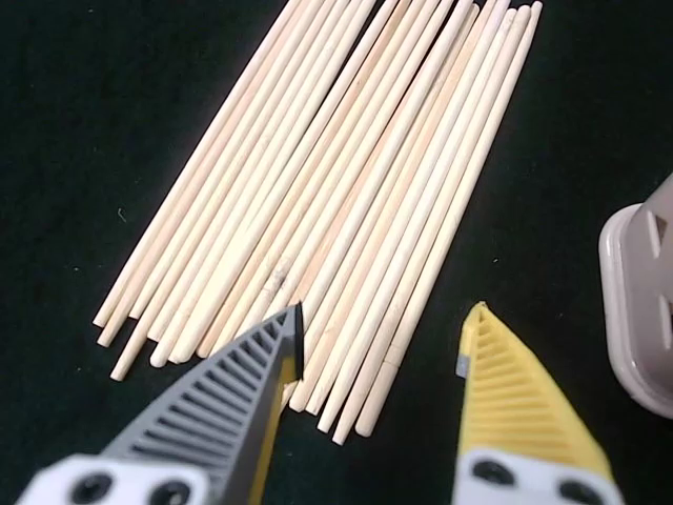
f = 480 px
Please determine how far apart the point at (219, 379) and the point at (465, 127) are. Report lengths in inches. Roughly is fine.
about 5 inches
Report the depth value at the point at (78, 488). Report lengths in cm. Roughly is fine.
about 7 centimetres
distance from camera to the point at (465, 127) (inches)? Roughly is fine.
about 7 inches
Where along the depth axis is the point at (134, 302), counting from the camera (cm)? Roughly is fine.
about 17 centimetres
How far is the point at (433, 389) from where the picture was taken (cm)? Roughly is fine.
about 16 centimetres
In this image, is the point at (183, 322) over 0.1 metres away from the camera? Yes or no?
yes
